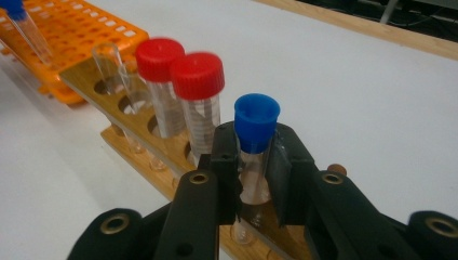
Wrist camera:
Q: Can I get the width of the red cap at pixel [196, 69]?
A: About 2.0 cm
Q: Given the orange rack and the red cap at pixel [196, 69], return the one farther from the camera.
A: The orange rack
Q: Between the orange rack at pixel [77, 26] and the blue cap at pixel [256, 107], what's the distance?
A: About 33.3 cm
